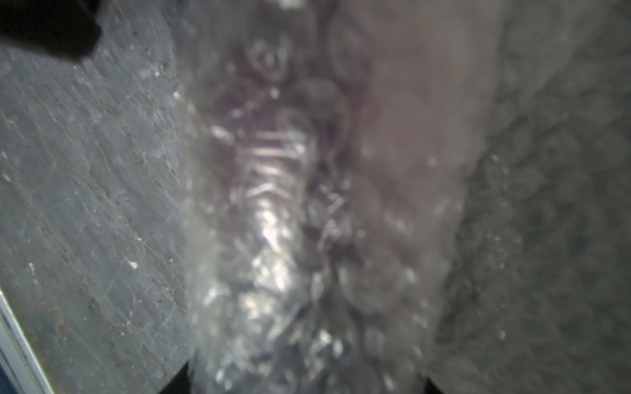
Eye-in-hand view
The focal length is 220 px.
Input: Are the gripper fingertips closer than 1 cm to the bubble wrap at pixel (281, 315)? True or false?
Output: False.
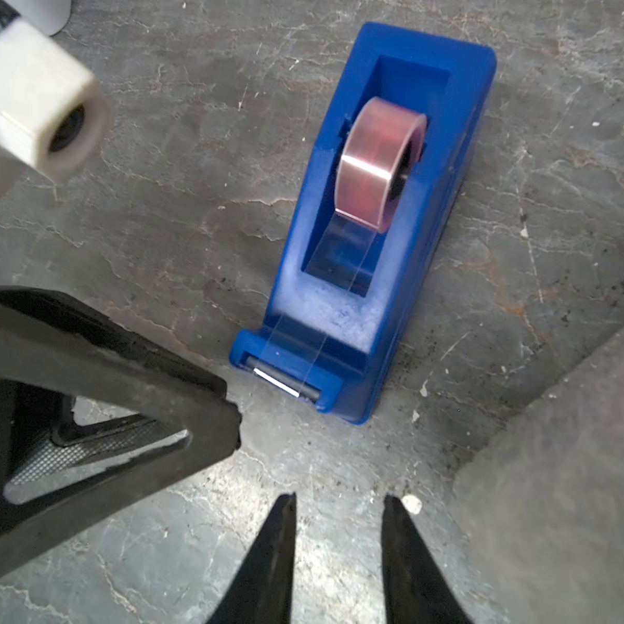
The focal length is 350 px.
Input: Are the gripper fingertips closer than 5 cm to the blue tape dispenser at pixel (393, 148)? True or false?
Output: False.
